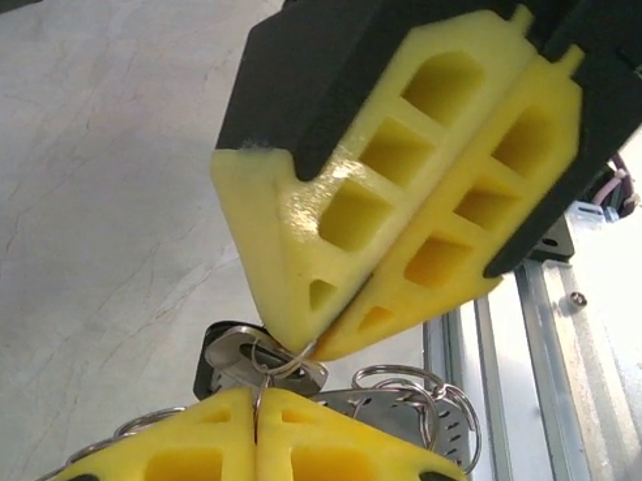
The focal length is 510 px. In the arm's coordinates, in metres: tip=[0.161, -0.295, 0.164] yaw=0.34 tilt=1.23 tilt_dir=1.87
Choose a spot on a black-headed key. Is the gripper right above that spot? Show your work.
Black-headed key: at (223, 353)
Spot straight below the gripper: below the picture
Gap right in the picture ≈ -0.006 m
Gap up in the picture ≈ 0.015 m
Picture right, in the arm's axes = (cos(yaw), sin(yaw)) = (cos(0.34), sin(0.34)) = (0.943, 0.333)
Picture up, in the arm's axes = (-sin(yaw), cos(yaw)) = (-0.333, 0.943)
Move = gap right × picture right + gap up × picture up = -0.006 × (0.943, 0.333) + 0.015 × (-0.333, 0.943) = (-0.011, 0.012) m
New position = tip + move = (0.161, -0.295) + (-0.011, 0.012) = (0.150, -0.283) m
Length of the move = √((-0.011)² + 0.012²) = 0.016 m
Lined up (within 0.02 m)? 0.016 < 0.02, so yes
